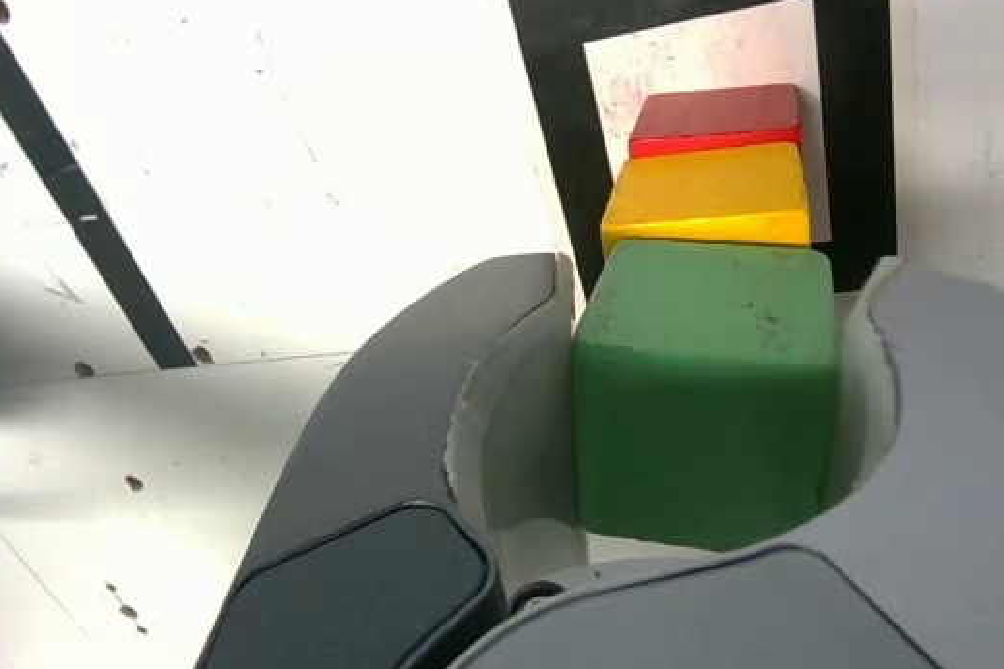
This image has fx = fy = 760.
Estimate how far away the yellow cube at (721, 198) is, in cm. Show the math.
True span ~ 4.0 cm
Endpoints: (607, 206), (806, 193)
Span in pixels = sqrt((806 - 607)**2 + (206 - 193)**2) = 199 px
Distance = focal length * true span / span in pixels = 760 * 4.0 / 199 = 15.3 cm
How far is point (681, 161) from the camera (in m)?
0.17
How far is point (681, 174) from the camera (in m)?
0.17
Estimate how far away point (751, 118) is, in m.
0.18
